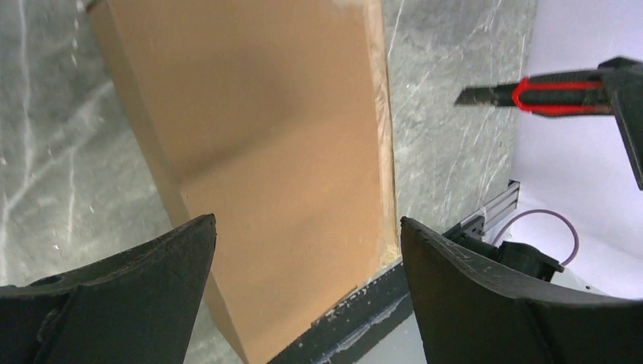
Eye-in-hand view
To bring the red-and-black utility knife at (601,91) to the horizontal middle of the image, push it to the left.
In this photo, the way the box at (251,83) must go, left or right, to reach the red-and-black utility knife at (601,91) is right.
